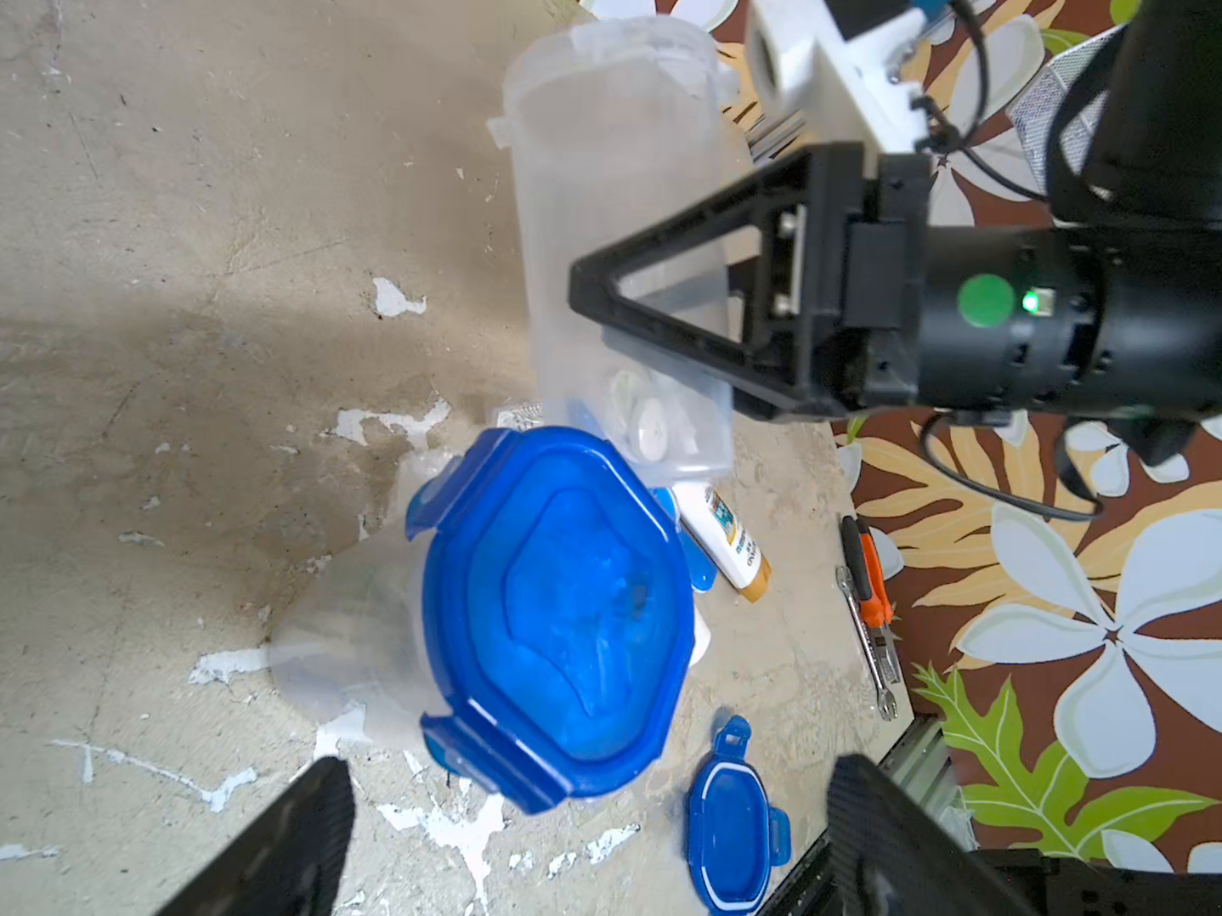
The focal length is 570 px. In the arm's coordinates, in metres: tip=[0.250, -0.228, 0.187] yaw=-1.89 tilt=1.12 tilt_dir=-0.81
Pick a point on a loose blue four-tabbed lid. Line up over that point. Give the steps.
Loose blue four-tabbed lid: at (733, 830)
Spot straight below the gripper: (493, 784)
Gap right in the image ≈ 0.287 m
Gap up in the image ≈ -0.035 m
Image right, in the arm's axes = (cos(yaw), sin(yaw)) = (cos(-1.89), sin(-1.89)) = (-0.314, -0.949)
Image up, in the arm's axes = (-sin(yaw), cos(yaw)) = (0.949, -0.314)
Move = gap right × image right + gap up × image up = 0.287 × (-0.314, -0.949) + (-0.035) × (0.949, -0.314) = (-0.123, -0.261) m
Target = tip + move = (0.250, -0.228) + (-0.123, -0.261) = (0.127, -0.489) m
Distance to move = √((-0.123)² + (-0.261)²) = 0.289 m
Lined up already (within 0.02 m)? 0.289 ≥ 0.02, so no
